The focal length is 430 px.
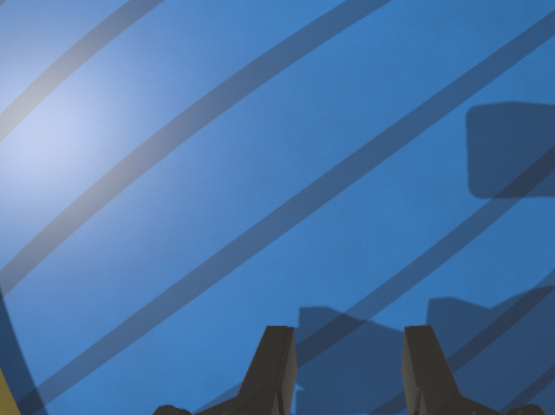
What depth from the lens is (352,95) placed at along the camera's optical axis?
4.77 inches

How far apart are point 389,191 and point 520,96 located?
2.18 inches

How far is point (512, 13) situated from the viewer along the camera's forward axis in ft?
0.384

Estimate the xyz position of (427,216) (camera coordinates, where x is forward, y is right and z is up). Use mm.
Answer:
(127, 46, -3)

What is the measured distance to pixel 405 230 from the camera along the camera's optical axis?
0.128 m

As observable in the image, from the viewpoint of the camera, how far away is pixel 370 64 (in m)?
0.120

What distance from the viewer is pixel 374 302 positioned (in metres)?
0.131

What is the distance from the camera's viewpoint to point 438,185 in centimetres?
12.6

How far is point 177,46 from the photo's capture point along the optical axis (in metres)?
0.118

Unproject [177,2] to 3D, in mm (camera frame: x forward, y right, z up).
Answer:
(116, -31, 60)

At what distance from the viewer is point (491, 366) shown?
0.137 meters

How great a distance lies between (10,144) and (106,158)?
0.036 meters

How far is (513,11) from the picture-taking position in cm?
11.7

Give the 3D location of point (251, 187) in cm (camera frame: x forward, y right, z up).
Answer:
(12.5, -0.7, 0.6)
